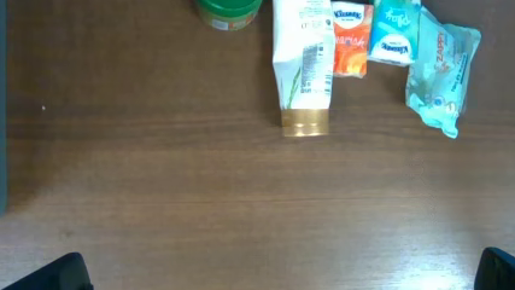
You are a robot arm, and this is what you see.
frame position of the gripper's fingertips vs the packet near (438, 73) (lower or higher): lower
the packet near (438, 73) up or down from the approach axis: down
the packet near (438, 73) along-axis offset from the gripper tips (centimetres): 32.7
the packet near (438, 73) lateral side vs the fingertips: right
